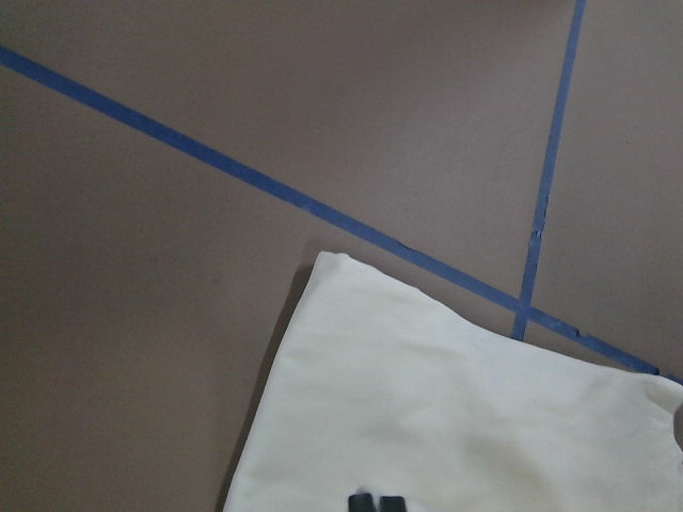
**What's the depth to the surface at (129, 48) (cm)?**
29.6 centimeters

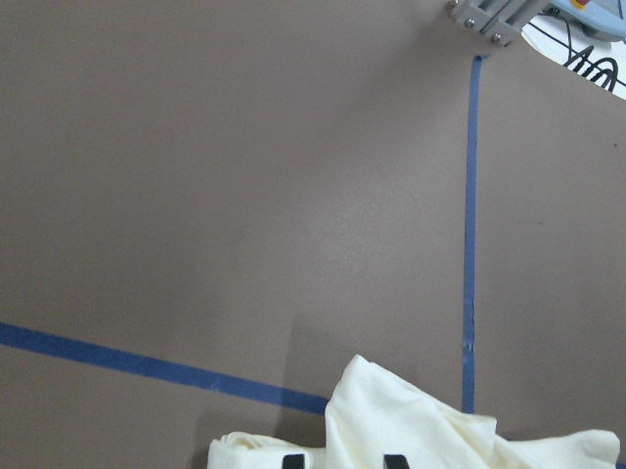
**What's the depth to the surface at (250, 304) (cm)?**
26.8 centimeters

